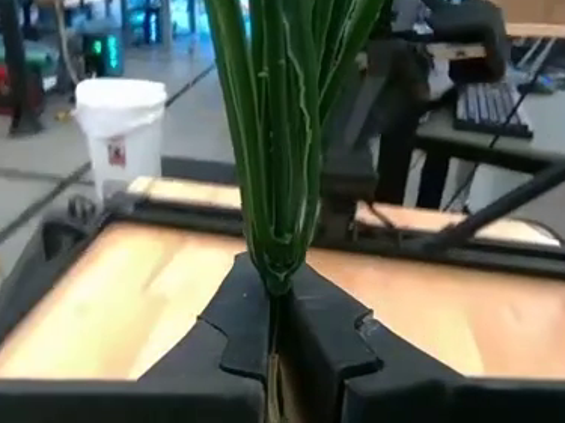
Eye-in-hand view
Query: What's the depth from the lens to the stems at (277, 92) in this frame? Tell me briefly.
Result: Somewhere near 81 mm.
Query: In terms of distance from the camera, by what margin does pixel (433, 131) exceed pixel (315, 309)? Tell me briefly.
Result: Looks like 1077 mm.
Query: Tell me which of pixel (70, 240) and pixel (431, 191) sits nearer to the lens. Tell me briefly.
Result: Pixel (70, 240), it seems.
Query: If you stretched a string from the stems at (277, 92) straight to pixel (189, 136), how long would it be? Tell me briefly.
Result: About 3611 mm, straight-line.
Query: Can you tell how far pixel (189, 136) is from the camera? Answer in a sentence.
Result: I'd estimate 3582 mm.
